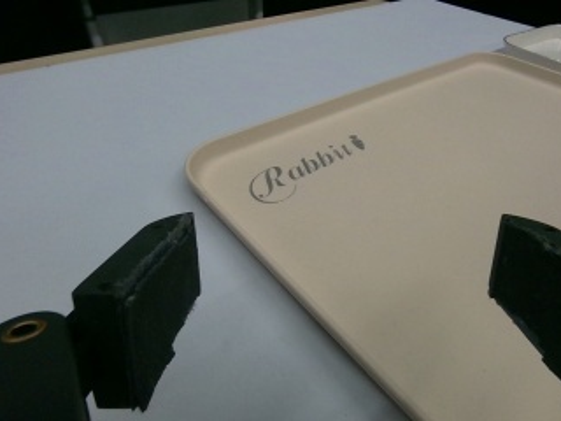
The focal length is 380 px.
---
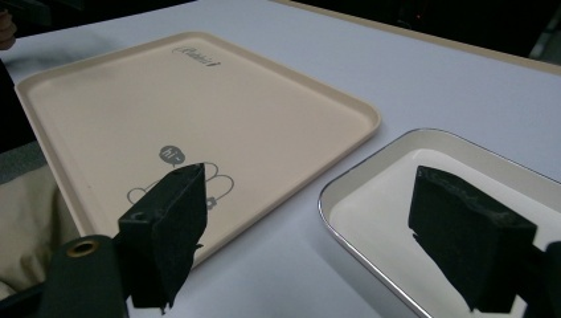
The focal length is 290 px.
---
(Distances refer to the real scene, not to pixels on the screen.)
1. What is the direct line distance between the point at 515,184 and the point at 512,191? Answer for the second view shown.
0.5 cm
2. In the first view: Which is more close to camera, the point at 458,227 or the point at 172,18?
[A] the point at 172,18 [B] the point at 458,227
B
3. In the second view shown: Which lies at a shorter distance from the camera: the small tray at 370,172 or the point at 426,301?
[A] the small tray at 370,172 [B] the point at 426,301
B
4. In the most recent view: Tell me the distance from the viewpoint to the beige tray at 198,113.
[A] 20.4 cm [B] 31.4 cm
B
